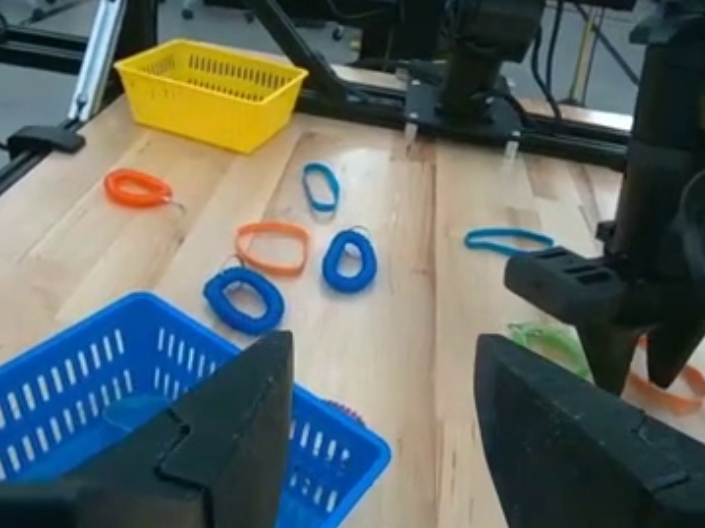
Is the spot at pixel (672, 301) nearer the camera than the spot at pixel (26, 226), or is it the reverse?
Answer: spot at pixel (672, 301)
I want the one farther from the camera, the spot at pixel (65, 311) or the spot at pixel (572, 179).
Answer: spot at pixel (572, 179)
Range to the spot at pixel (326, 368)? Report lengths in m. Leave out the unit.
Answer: 0.377
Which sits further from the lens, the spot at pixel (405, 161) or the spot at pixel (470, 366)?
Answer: spot at pixel (405, 161)
